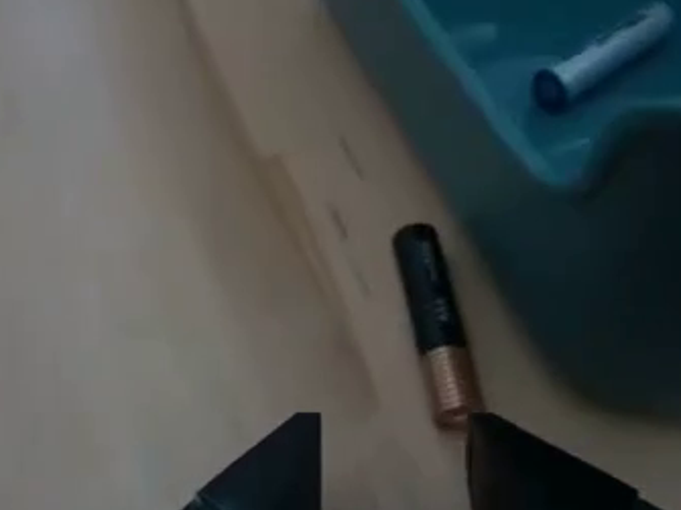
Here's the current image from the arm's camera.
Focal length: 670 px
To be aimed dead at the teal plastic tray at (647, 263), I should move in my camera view up.
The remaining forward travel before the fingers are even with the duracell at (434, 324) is 3 cm.
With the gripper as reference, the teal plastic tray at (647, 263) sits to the right.
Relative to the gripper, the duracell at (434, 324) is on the right.
